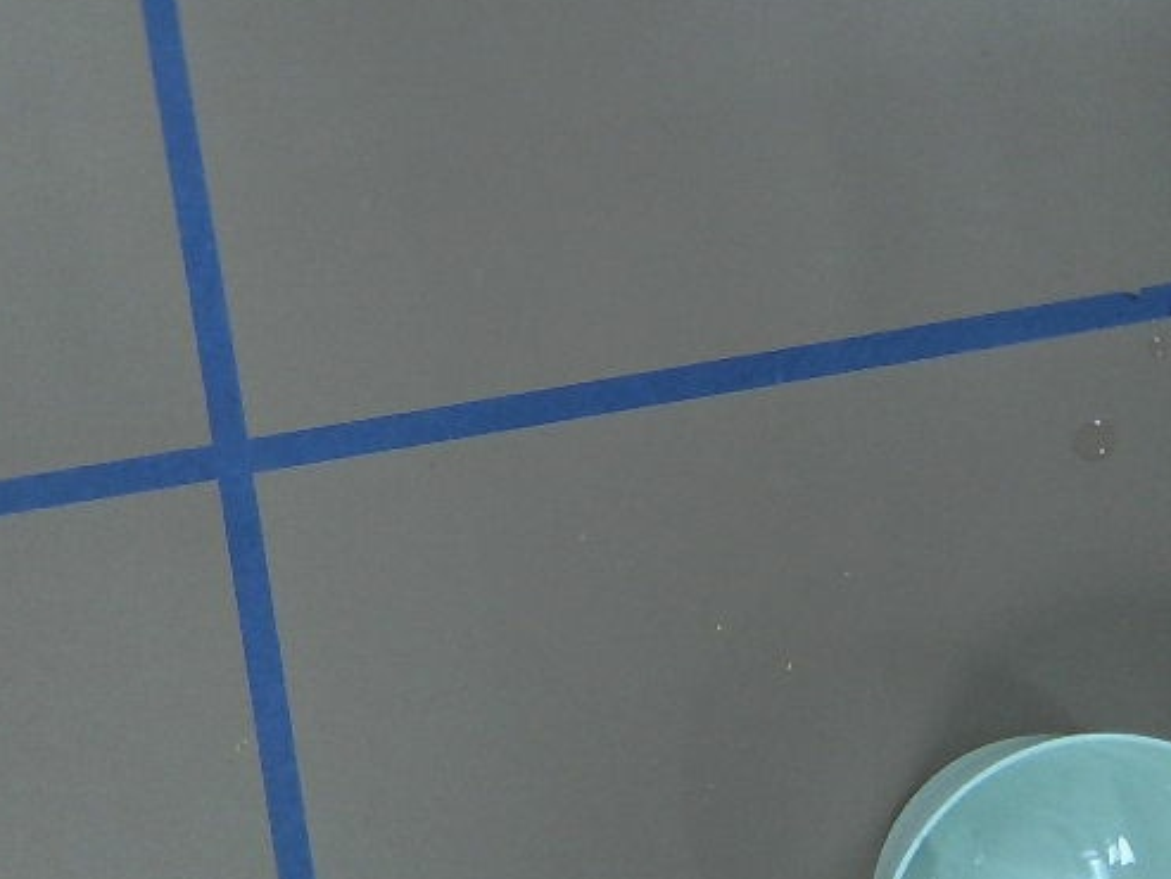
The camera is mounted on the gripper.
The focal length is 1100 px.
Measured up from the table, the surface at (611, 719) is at 0.0 centimeters.
